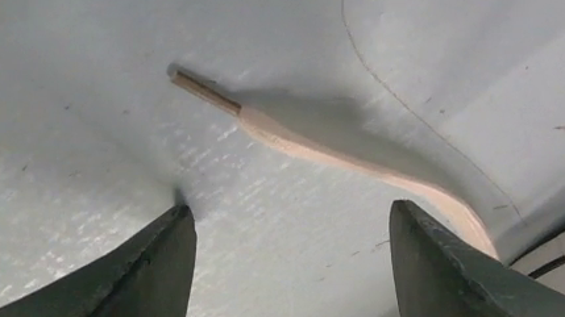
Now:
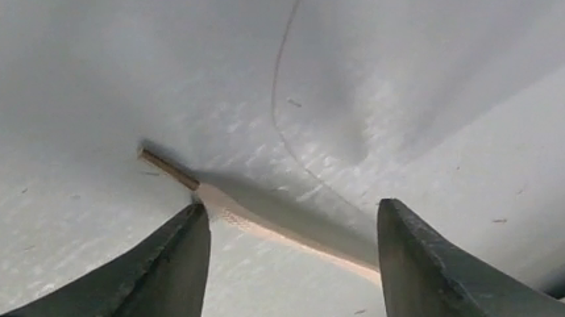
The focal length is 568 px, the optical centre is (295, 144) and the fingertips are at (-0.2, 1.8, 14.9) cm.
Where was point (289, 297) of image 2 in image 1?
[342, 220]
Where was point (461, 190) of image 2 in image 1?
[527, 93]
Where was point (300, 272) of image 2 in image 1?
[356, 192]
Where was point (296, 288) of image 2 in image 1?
[351, 209]
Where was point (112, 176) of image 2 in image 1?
[157, 94]
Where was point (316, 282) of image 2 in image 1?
[371, 202]
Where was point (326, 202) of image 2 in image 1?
[390, 110]
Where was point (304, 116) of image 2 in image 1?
[376, 8]
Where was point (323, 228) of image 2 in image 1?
[380, 145]
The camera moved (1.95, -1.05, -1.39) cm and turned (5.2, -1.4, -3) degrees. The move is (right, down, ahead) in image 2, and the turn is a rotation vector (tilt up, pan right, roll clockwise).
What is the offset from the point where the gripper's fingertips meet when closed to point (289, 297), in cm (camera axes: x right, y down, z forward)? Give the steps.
Match in image 1: (342, 220)
Lens distortion: small
Corrected for the turn = (342, 220) rotated by (-5.2, 1.4, 3) degrees = (351, 276)
Shift in x = 351 - 289 = 62 px
Pixels from centre = 351 - 295 = 56 px
Depth = (focal length * move right - pixels from centre * move ahead) / shift = (568 * 1.95 - 56 * (-1.39)) / 62 = (1107.6 - (-77.84)) / 62 = 1185.44 / 62 = 19.1 cm
Right of the camera = (x - centre x) * depth / focal length = (289 - 295) * 19.1 / 568 = -0.2 cm
Down from the camera = (y - centre y) * depth / focal length = (297 - 144) * 19.1 / 568 = 5.1 cm
From the fingertips = (right, down, depth) - fingertips = (-0.2, 5.1, 19.1) - (-0.2, 1.8, 14.9) = (0.0, 3.3, 4.2) cm
Between the fingers? no
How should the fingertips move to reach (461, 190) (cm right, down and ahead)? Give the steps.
Match in image 1: (527, 93)
Lens distortion: small
Corrected for the turn = (527, 93) rotated by (-5.2, 1.4, 3) degrees = (544, 157)
Shift in x = 544 - 461 = 83 px
Pixels from centre = 544 - 295 = 249 px
Depth = (focal length * move right - pixels from centre * move ahead) / shift = (568 * 1.95 - 249 * (-1.39)) / 83 = (1107.6 - (-346.11)) / 83 = 1453.71 / 83 = 17.5 cm
Right of the camera = (x - centre x) * depth / focal length = (461 - 295) * 17.5 / 568 = 5.1 cm
Down from the camera = (y - centre y) * depth / focal length = (190 - 144) * 17.5 / 568 = 1.4 cm
From the fingertips = (right, down, depth) - fingertips = (5.1, 1.4, 17.5) - (-0.2, 1.8, 14.9) = (5.3, -0.4, 2.6) cm
Between the fingers? no
